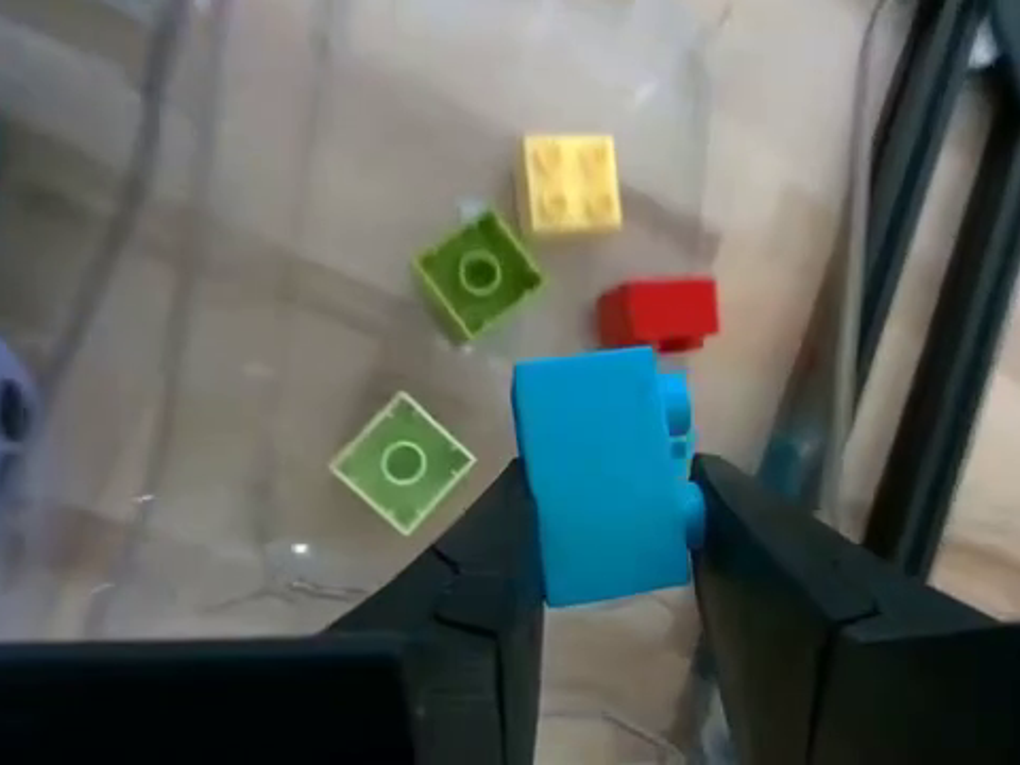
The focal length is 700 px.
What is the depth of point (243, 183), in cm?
23.2
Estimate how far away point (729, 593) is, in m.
0.08
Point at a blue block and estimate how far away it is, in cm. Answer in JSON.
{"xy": [600, 479], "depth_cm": 9.1}
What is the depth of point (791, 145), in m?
0.29
